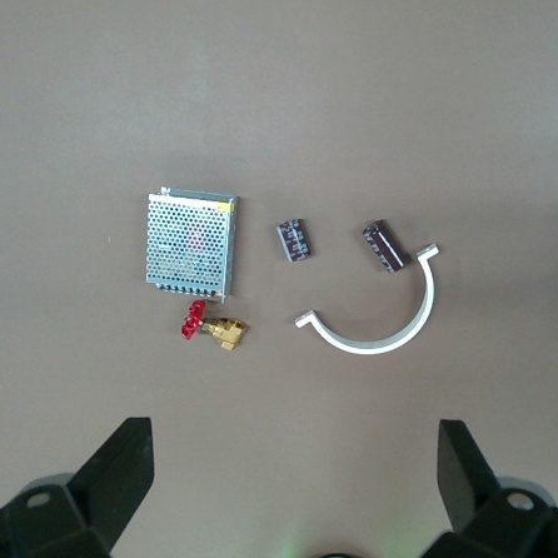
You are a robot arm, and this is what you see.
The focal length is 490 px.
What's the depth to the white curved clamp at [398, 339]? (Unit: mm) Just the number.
610
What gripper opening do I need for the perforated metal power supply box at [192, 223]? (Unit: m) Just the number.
0.10
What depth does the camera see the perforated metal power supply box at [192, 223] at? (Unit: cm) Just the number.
58
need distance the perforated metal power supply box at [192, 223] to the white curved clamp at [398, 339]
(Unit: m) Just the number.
0.29
